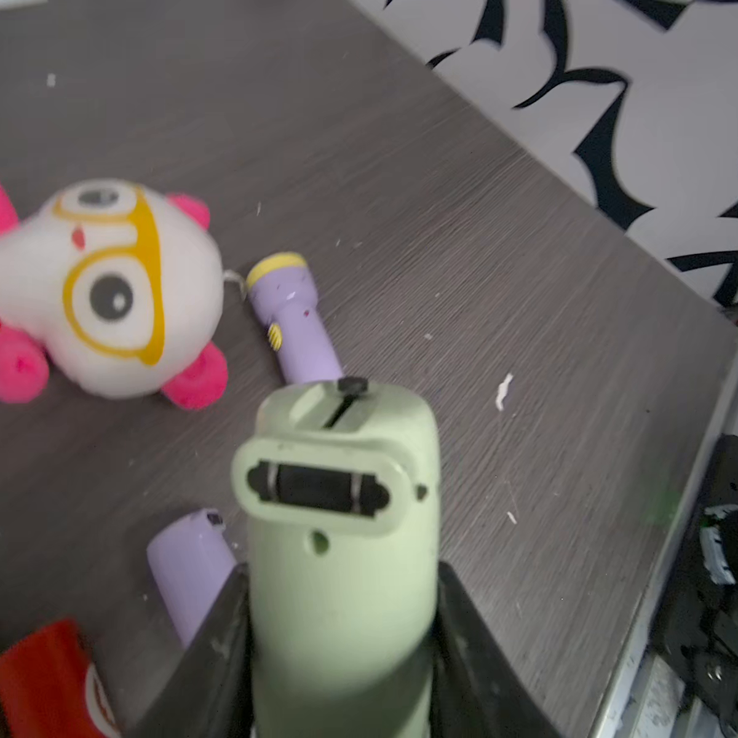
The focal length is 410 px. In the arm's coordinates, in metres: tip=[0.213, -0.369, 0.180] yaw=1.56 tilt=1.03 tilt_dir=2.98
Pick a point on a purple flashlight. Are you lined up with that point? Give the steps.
Purple flashlight: pixel (283, 296)
Spot straight below the gripper: (334, 587)
Gap right in the image ≈ -0.007 m
Gap up in the image ≈ 0.169 m
Image right, in the arm's axes = (cos(yaw), sin(yaw)) = (cos(1.56), sin(1.56)) = (0.011, 1.000)
Image up, in the arm's axes = (-sin(yaw), cos(yaw)) = (-1.000, 0.011)
Move = gap right × image right + gap up × image up = -0.007 × (0.011, 1.000) + 0.169 × (-1.000, 0.011) = (-0.169, -0.005) m
Target = tip + move = (0.213, -0.369) + (-0.169, -0.005) = (0.044, -0.374) m
Distance to move = √((-0.169)² + (-0.005)²) = 0.169 m
Lined up (within 0.02 m)? 0.169 ≥ 0.02, so no
